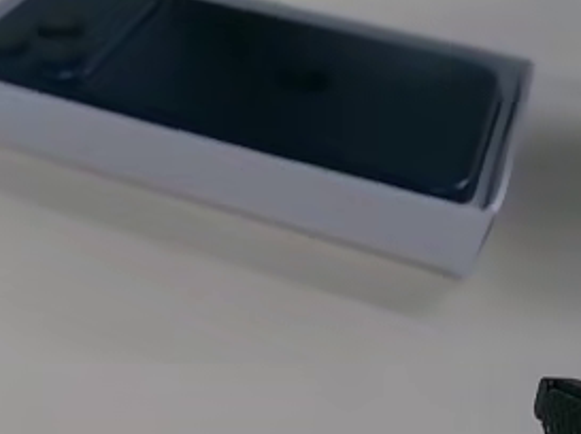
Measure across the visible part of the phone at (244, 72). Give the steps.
Physical size ≈ 15.6 cm
Endpoints: (5, 13), (492, 134)
Size in pixels = √((492 − 5)² + (134 − 13)²) = 502 px
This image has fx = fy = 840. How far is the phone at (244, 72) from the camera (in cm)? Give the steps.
Distance = focal length × physical size / size in pixels = 840 × 15.6 / 502 = 26.1 cm
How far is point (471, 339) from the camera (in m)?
0.202
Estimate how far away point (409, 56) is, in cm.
26.3
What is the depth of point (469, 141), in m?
0.231
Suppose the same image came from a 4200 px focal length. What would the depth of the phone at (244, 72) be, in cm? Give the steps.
Distance = focal length × physical size / size in pixels = 4200 × 15.6 / 502 = 130.5 cm
